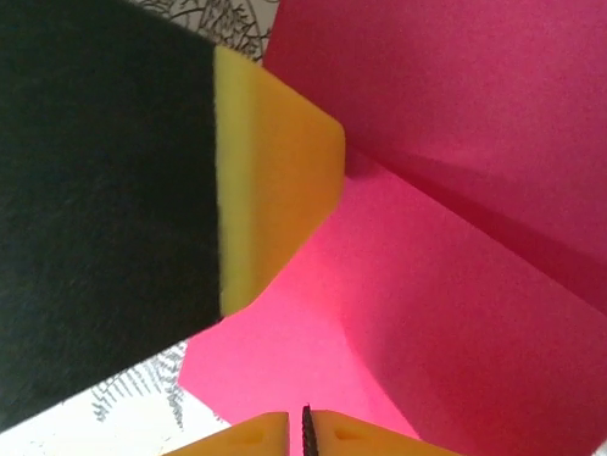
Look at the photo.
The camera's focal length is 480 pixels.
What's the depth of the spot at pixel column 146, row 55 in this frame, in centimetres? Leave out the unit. 5
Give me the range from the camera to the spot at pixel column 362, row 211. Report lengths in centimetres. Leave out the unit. 10
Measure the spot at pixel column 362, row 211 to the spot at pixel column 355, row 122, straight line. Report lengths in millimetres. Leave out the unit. 18
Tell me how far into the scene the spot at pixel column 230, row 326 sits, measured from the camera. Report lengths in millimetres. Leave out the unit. 129
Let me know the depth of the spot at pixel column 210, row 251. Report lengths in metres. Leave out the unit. 0.06
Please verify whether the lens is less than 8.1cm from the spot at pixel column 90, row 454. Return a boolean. False
